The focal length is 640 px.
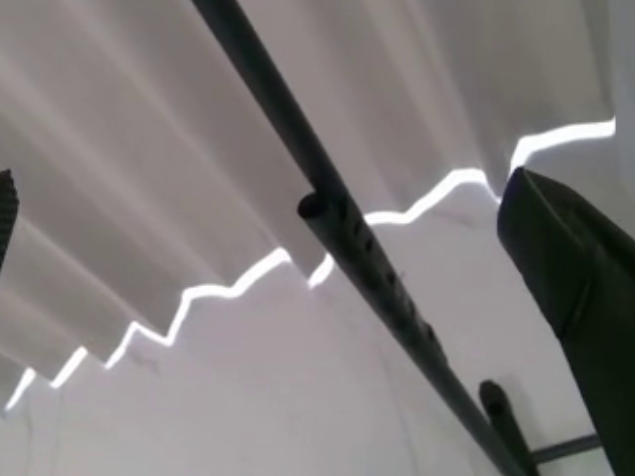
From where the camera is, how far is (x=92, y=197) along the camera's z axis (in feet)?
3.917

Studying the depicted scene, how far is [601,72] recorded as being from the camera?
1.193 metres

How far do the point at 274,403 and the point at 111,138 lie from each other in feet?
1.946

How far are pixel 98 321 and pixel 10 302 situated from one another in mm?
205

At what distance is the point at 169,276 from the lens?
139.9 cm

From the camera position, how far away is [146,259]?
1343 millimetres

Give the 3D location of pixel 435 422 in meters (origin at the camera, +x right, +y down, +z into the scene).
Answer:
(0.189, 0.304, 1.105)

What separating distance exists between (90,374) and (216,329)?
1.174 feet

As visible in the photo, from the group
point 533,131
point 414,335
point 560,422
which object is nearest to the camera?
point 414,335

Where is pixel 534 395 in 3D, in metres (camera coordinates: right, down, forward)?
(0.333, 0.245, 1.071)

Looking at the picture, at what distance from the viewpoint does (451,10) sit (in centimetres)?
106.0

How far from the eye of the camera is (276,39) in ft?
3.389

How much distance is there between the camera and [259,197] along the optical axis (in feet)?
4.151

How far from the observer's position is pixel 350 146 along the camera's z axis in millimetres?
1232

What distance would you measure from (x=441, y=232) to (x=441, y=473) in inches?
18.43

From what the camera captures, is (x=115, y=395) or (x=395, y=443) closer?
(x=395, y=443)

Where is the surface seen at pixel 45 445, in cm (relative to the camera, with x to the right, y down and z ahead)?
(-63.4, 48.9, 140.7)

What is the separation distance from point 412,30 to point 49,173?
703 mm

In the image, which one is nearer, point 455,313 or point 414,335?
point 414,335

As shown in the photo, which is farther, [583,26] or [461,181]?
[461,181]

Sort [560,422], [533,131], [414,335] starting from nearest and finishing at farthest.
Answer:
[414,335]
[560,422]
[533,131]

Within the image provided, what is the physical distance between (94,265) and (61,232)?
115mm

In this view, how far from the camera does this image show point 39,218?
1190 mm
